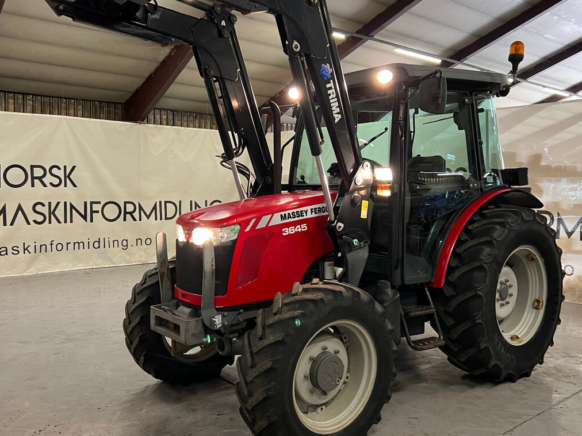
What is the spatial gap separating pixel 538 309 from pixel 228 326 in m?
2.40

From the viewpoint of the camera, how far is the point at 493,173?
12.8ft

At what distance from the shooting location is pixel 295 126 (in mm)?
3758

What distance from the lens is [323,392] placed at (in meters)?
2.65

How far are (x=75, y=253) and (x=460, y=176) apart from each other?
20.8ft

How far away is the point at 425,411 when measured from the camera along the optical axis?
3.06m

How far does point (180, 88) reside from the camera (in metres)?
11.4

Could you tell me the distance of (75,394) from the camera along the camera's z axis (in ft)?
10.9

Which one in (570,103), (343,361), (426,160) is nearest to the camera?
(343,361)

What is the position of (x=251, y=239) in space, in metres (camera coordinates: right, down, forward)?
(-0.21, 0.11, 2.72)

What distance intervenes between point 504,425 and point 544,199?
4.12 meters

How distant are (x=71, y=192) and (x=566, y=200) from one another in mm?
6914

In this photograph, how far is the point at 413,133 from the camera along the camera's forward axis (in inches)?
130

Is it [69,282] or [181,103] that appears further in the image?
[181,103]

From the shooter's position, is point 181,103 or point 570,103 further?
point 181,103

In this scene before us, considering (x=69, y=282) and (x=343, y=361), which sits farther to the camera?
(x=69, y=282)

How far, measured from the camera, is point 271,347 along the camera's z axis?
2337mm

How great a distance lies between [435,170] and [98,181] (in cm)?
628

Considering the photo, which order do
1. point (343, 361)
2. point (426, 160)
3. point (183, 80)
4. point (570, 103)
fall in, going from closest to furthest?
point (343, 361), point (426, 160), point (570, 103), point (183, 80)

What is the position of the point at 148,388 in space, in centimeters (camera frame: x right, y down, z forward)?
(-95, 113, 343)

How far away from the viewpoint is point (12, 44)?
8.76 meters

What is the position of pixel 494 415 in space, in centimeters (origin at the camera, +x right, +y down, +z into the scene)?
(119, 115, 301)

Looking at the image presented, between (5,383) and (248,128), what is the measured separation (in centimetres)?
238
